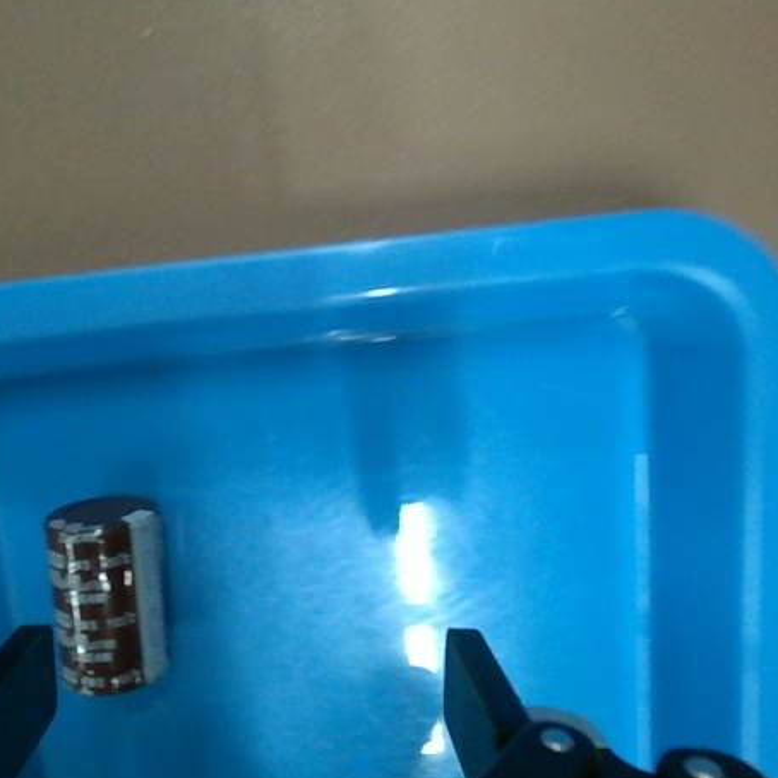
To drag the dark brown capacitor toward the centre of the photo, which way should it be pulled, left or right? right
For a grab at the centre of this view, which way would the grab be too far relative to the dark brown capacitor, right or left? right
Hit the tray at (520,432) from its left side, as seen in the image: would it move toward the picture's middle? no
